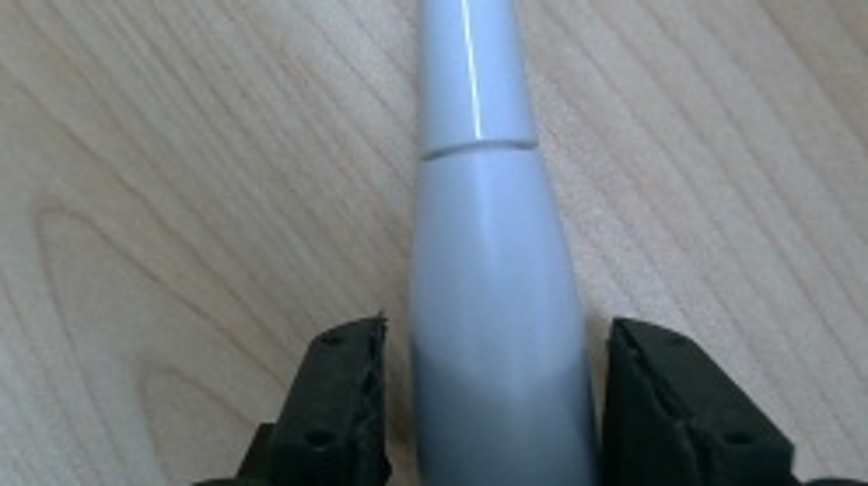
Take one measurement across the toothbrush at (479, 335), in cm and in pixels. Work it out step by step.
Real size ≈ 1.9 cm
Edge pixels: (413, 341), (581, 326)
Size in pixels = √((581 - 413)² + (341 - 326)²) = 169 px
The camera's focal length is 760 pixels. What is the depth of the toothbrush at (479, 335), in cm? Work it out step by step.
Distance from the camera = focal length · real size / size in pixels = 760 · 1.9 / 169 = 8.5 cm
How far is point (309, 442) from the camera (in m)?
0.070
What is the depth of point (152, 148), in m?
0.114
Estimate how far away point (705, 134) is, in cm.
11.3
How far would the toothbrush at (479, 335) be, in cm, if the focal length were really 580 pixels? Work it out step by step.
Distance from the camera = focal length · real size / size in pixels = 580 · 1.9 / 169 = 6.5 cm
